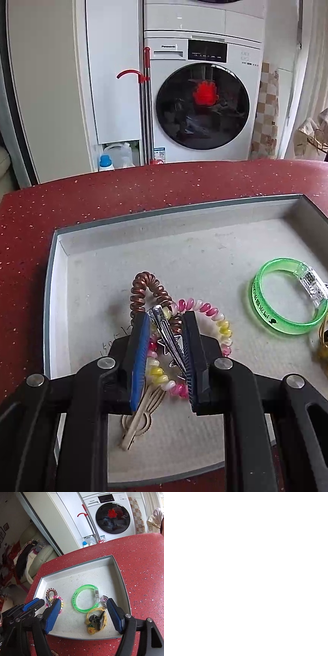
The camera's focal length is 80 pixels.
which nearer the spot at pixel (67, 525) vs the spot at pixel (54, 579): the spot at pixel (54, 579)
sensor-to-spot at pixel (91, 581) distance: 24cm
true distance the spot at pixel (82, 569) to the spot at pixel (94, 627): 18cm
